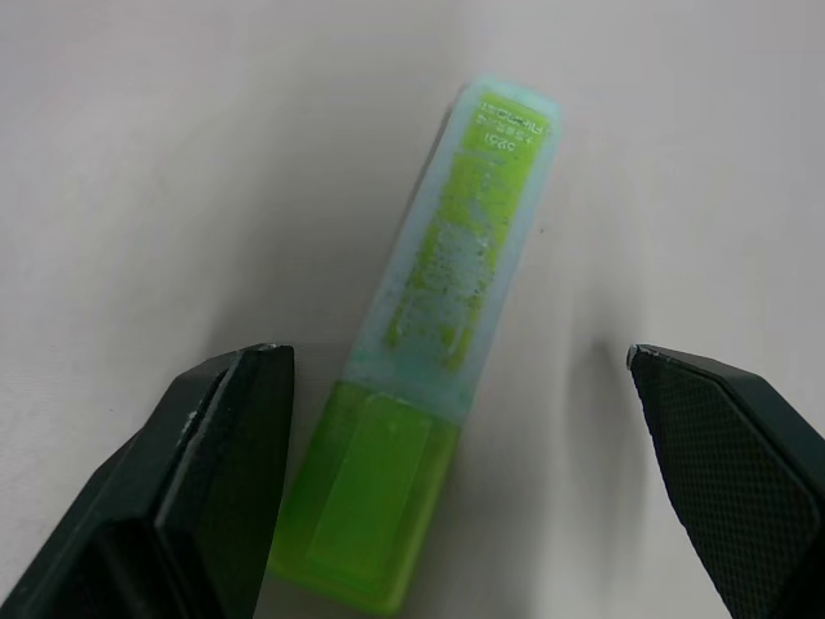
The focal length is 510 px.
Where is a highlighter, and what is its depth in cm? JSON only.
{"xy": [356, 510], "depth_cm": 8.3}
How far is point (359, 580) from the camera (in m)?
0.080
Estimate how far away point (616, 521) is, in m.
0.097
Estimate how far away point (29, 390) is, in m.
0.087
